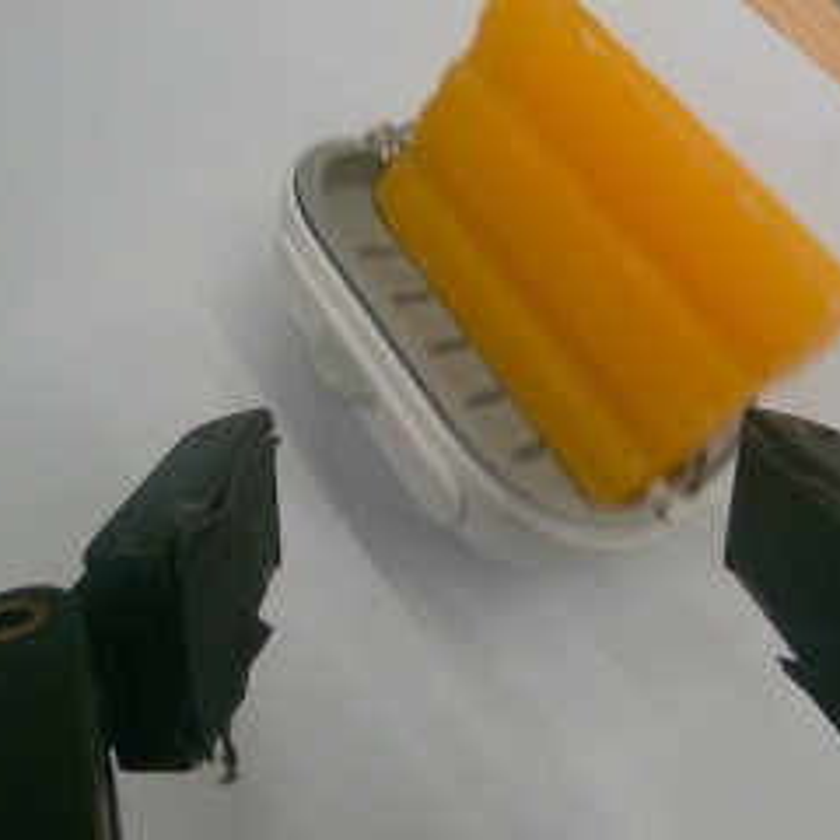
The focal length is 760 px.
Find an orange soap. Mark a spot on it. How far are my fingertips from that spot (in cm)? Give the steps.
Where the fingertips would meet: at (499, 463), depth ≈ 11.2 cm
Orange soap: at (638, 288), depth ≈ 16.8 cm
Ahead = object depth − fingertip depth = 16.8 − 11.2 = 5.6 cm
Right of the fingertips ≈ 3.5 cm
Down from the fingertips ≈ -3.5 cm
Total distance = √(ahead² + right² + down²) = √(5.6² + 3.5² + (-3.5)²) = 7.5 cm
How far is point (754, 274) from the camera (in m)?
0.155
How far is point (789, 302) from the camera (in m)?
0.152
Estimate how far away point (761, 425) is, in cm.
9.4
